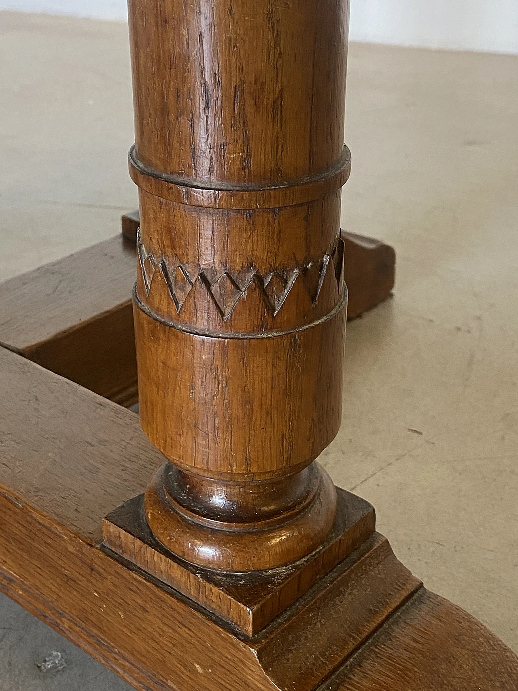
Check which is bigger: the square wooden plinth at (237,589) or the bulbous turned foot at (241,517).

The square wooden plinth is larger.

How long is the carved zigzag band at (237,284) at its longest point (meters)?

0.087 metres.

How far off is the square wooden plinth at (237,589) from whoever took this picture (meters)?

The square wooden plinth at (237,589) sits about 0.667 metres away.

